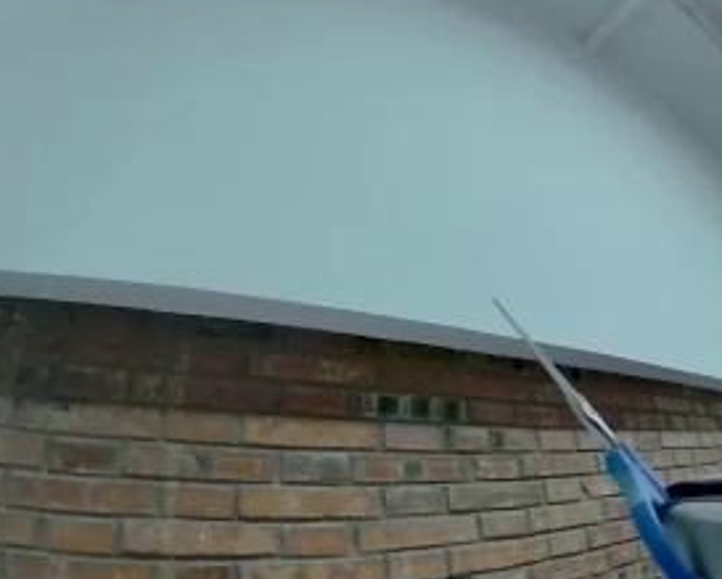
Question: If I'm looking through this camera, how far away is the scissors at (636,477)? In centimetres, please.
Answer: About 10.5 centimeters from the camera.

Question: Which sits in front relative to the camera, point (712,516) or point (514,35)?
Answer: Pretty sure it's point (712,516).

Question: distance from camera to point (398,511)? In centimetres, please.
Answer: Around 61.6 centimeters.

Question: Compute the depth of point (480,408) in camera coordinates. In centimetres, please.
Answer: Its depth is about 76.2 centimeters.

Question: Please tell me whether point (141,173) or point (567,96) is farther from the camera.
Answer: Point (567,96) is the farther one.

Question: What is the depth value of point (643,202)? In centimetres, please.
Answer: Its depth is about 116.3 centimeters.

Question: dist the scissors at (636,477) to point (712,516)? In centimetres, please.
Answer: Best guess: 3.1 centimeters.

